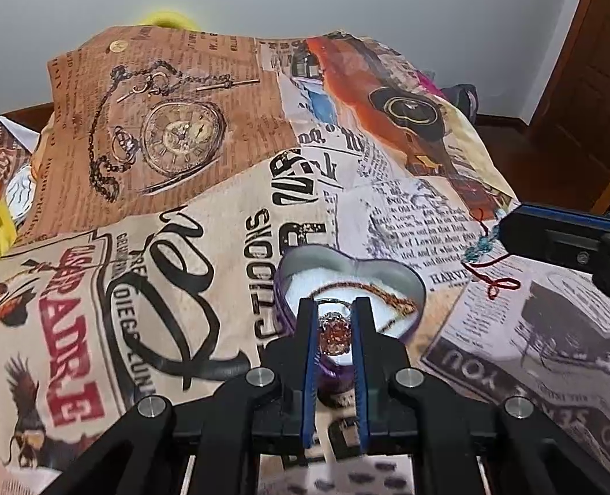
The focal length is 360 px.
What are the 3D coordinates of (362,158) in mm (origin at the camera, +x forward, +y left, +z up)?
(417, -69, 108)

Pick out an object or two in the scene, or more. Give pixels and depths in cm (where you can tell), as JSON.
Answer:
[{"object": "pink-orange stone", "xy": [334, 336], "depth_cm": 12.9}, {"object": "purple heart-shaped tin", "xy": [385, 270], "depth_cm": 24.4}, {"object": "newspaper-print bedspread", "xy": [198, 170], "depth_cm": 44.7}, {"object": "bracelet", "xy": [485, 254]}]

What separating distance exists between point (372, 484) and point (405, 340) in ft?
0.30

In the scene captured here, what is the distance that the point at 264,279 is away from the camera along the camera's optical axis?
0.841 ft

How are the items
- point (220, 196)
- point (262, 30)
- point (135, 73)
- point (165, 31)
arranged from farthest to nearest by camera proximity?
point (262, 30), point (165, 31), point (135, 73), point (220, 196)

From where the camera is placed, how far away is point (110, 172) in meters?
0.42

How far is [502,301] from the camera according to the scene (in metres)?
0.26

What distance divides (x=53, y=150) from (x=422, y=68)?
1597mm

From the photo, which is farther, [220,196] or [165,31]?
[165,31]

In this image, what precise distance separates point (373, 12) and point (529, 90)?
123.6 cm

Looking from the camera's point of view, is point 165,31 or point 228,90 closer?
point 228,90

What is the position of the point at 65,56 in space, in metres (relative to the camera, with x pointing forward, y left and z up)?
(0.429, 0.413, 0.304)

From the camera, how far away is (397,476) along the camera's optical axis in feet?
0.51

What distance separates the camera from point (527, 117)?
183.4 cm

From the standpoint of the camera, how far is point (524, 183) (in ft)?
5.05

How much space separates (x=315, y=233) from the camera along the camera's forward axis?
29.2 cm

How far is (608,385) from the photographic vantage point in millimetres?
177

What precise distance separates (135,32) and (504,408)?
717mm
